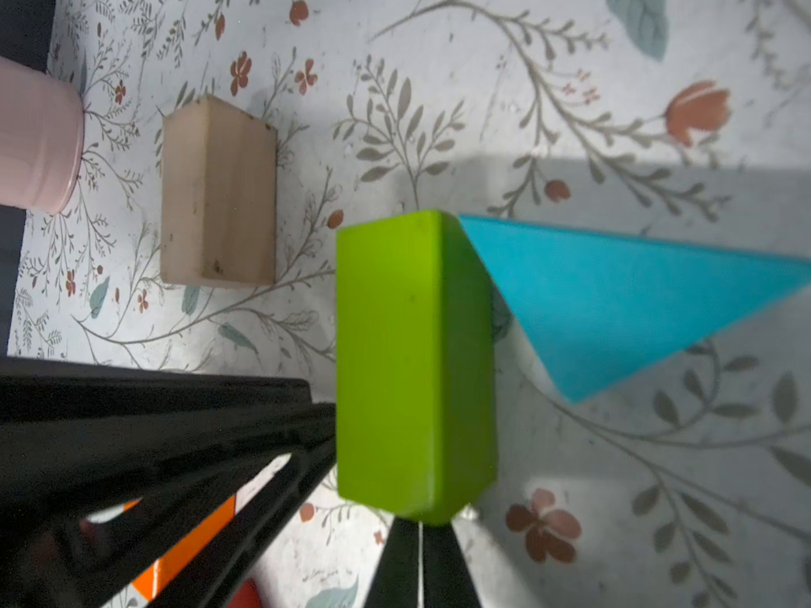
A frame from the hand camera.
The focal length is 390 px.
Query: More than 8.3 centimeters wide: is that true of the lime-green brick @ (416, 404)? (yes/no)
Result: no
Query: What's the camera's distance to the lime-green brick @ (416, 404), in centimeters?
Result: Around 8.3 centimeters.
